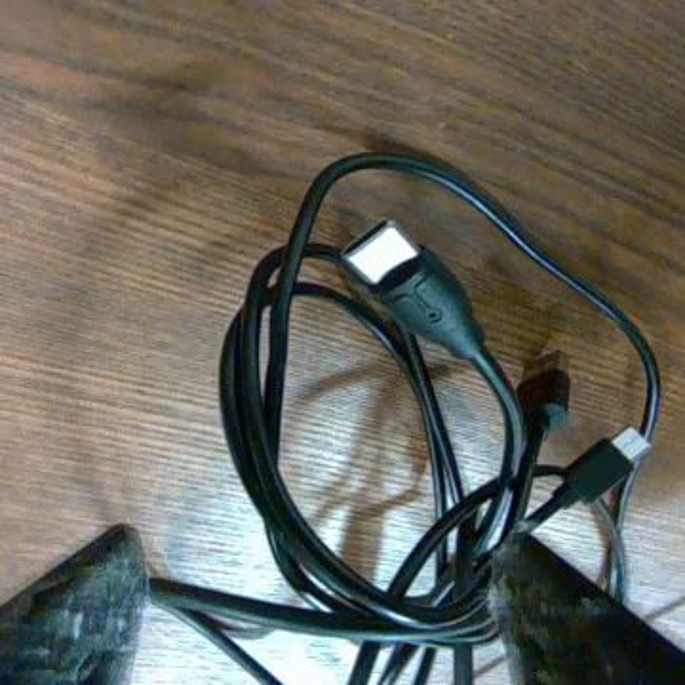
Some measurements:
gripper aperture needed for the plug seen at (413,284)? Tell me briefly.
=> Probably around 16 mm.
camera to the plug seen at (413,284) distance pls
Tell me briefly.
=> Roughly 128 mm.
